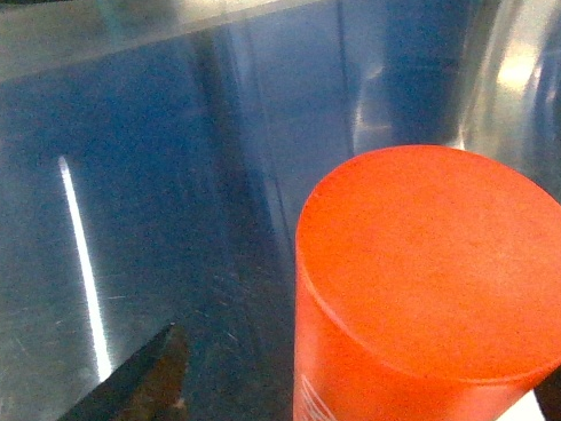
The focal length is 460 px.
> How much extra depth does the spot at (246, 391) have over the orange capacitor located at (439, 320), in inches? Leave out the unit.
3.2
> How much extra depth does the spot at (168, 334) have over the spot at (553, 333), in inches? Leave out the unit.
1.0
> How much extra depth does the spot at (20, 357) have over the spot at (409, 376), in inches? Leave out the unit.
4.0
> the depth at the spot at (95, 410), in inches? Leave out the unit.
2.8
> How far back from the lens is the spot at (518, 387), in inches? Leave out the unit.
2.5
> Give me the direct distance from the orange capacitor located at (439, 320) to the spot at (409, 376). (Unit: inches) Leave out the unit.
0.3
